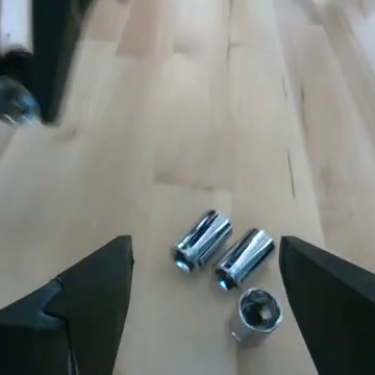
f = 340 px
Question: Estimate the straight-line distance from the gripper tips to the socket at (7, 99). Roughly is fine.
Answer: Approximately 80 mm

